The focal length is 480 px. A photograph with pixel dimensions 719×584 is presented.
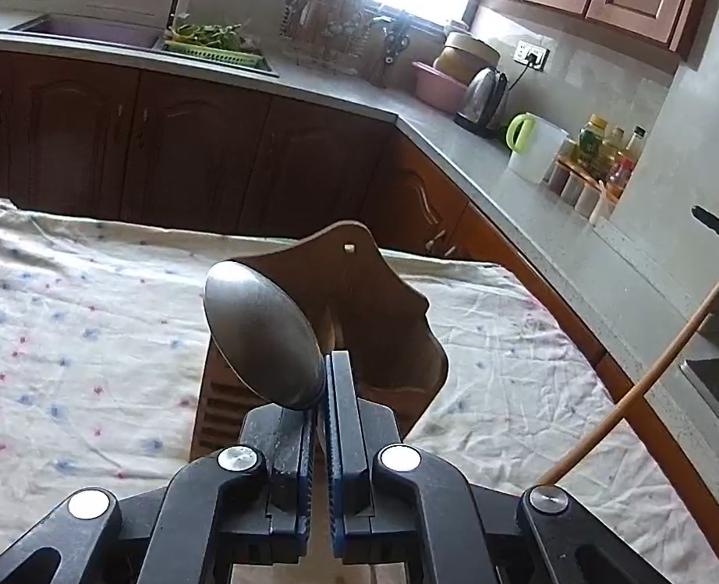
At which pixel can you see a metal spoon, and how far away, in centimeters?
(263, 341), 9.4 centimeters

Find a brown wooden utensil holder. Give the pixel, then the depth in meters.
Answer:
[377,309], 0.330 meters

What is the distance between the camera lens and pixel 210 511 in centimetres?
6.9

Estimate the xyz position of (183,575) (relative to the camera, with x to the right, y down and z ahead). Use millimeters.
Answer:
(-23, 40, 56)

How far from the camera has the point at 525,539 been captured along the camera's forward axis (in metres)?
0.069

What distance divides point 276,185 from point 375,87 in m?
0.545

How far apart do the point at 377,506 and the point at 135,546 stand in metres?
0.042

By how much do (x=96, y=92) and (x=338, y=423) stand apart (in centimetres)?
123.4

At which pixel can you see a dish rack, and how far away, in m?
(330, 21), 1.396 m

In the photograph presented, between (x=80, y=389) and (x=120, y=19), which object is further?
(x=120, y=19)

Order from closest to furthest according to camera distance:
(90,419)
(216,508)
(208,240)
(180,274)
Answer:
1. (216,508)
2. (90,419)
3. (180,274)
4. (208,240)

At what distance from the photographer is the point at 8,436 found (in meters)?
0.263

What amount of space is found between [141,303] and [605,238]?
3.174ft

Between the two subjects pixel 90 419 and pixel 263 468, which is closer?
pixel 263 468

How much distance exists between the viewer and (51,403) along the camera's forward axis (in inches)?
11.90

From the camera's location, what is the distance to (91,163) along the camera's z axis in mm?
1117

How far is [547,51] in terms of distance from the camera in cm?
146.8

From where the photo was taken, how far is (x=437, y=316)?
0.600 m

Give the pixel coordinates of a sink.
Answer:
(88, 33)

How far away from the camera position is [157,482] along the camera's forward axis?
295 mm

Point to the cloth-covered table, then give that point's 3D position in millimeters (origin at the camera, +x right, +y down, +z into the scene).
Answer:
(41, 356), at (-256, 59, 329)

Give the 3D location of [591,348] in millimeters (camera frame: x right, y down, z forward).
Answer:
(354, 91, 673)
